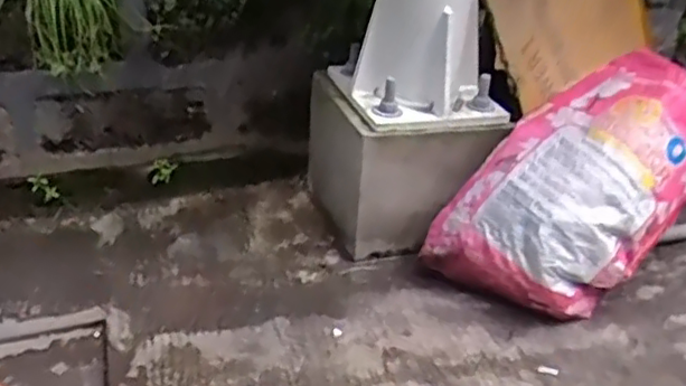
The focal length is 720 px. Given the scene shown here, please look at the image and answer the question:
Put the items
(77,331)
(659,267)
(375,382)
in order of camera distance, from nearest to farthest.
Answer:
(375,382), (77,331), (659,267)

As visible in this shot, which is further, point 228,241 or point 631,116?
point 228,241

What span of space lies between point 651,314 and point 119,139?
1.200 m

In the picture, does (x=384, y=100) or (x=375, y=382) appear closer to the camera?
(x=375, y=382)

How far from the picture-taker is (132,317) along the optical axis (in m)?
1.376

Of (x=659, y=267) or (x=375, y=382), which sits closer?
(x=375, y=382)

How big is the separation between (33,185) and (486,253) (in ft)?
3.321

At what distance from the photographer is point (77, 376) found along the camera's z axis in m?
1.283

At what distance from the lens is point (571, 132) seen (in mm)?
1408

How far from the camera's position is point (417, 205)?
4.975 ft

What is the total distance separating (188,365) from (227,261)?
0.326 meters

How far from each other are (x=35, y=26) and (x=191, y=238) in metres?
0.524

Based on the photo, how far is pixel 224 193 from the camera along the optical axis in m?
1.754

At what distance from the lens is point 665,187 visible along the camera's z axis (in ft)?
4.600

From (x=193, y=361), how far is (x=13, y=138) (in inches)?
26.13

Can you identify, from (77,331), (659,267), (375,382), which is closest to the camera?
(375,382)

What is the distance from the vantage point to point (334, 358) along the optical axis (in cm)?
130.1

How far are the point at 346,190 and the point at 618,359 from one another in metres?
0.634

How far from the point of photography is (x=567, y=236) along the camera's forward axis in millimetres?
1312

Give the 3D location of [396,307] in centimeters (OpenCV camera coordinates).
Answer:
(10.5, 22.2, 138.8)

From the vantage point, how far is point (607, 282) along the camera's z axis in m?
1.328

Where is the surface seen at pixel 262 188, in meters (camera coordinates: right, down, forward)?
(-0.199, -0.011, 1.803)

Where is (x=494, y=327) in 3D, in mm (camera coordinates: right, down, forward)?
(285, 253, 1334)
